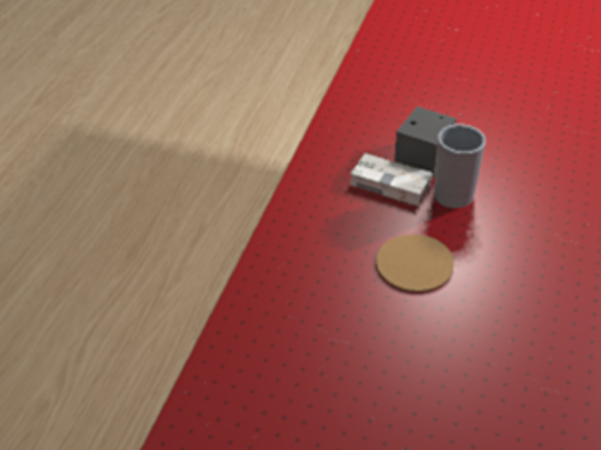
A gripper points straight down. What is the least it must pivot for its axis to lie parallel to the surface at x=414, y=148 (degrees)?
1
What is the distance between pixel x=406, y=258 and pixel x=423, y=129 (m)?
0.183
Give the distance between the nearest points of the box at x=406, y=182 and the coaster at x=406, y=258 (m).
0.054
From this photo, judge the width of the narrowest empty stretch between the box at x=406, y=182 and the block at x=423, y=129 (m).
0.013
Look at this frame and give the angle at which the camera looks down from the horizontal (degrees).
43
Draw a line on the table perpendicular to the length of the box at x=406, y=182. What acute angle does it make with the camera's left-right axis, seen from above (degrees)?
63
